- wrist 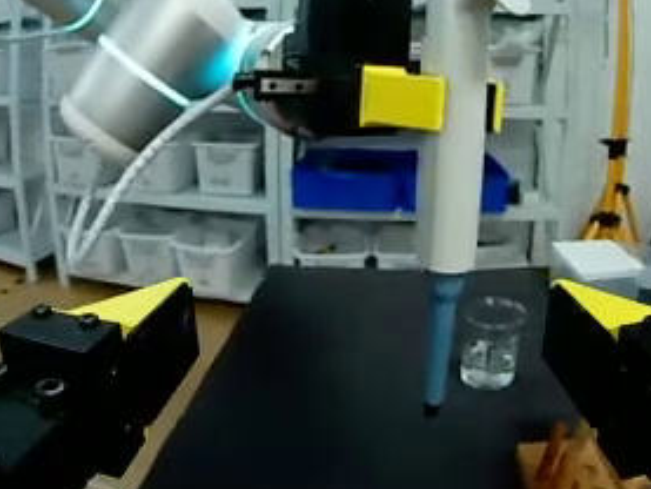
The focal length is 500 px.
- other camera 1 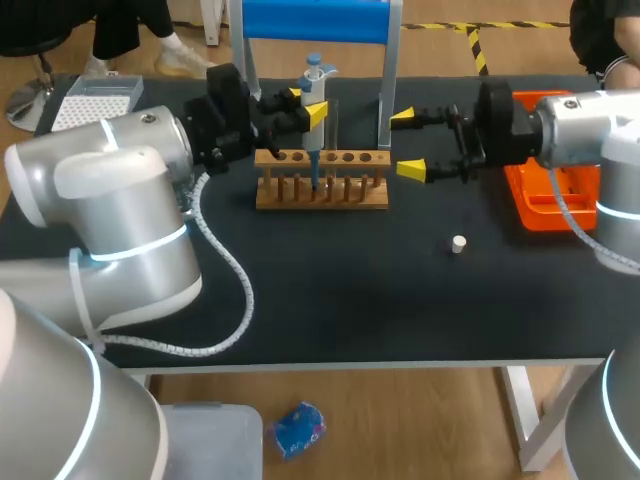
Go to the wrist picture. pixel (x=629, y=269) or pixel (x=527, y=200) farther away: Pixel (x=527, y=200).
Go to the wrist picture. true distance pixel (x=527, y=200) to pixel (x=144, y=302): 7ft.
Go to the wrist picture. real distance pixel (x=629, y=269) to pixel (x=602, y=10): 7ft.
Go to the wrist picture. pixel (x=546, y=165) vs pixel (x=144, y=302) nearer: Pixel (x=144, y=302).
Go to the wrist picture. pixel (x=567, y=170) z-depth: 6ft.
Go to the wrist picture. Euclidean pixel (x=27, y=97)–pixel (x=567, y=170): 9ft.
